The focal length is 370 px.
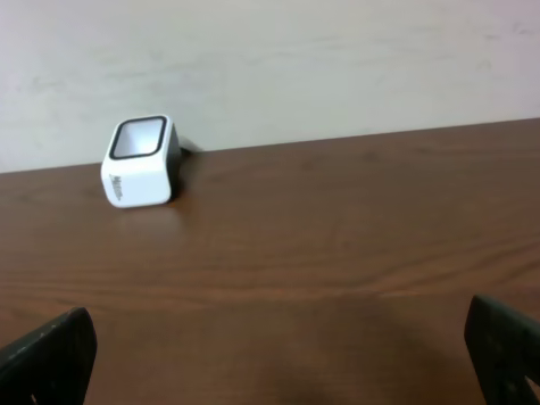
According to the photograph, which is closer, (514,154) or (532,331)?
(532,331)

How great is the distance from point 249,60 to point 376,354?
1.409ft

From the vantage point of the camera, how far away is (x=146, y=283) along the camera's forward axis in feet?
1.201

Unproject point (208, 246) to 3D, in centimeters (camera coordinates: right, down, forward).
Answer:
(-6.6, 4.8, 40.2)

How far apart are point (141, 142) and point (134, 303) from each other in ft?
0.759

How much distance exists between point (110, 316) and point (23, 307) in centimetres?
10.1

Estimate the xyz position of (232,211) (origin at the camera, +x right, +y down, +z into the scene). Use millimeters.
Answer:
(-46, 10, 456)

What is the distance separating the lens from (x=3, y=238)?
474mm

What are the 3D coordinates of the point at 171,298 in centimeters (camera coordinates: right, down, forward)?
(-9.2, 8.9, 34.3)

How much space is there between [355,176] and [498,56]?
0.895 feet

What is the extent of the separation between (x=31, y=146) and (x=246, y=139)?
0.375m

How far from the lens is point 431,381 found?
244mm

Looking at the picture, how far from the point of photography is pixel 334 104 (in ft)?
1.850

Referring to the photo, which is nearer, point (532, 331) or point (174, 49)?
point (532, 331)

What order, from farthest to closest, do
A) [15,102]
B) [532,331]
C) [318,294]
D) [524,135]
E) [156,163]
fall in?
[15,102], [524,135], [156,163], [318,294], [532,331]

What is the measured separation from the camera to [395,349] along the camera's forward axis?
26.7 centimetres

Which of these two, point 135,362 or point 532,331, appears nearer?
point 532,331

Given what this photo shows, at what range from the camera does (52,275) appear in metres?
0.395

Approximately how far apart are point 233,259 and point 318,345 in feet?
0.435

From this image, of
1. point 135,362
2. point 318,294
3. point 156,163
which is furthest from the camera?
point 156,163

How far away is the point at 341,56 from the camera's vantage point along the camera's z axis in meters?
0.526

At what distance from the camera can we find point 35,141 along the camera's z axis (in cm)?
62.9

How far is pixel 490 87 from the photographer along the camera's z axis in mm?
536
